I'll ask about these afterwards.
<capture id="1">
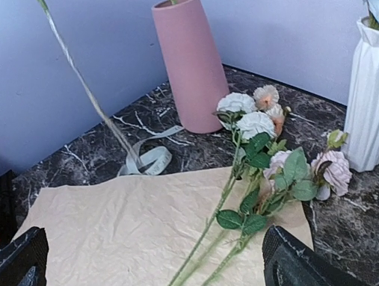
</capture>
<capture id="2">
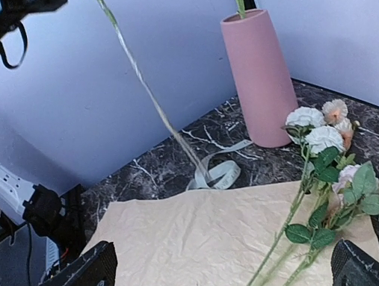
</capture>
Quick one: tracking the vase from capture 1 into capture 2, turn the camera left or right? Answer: right
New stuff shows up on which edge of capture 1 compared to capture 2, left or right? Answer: right
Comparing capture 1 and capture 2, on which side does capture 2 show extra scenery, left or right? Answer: left
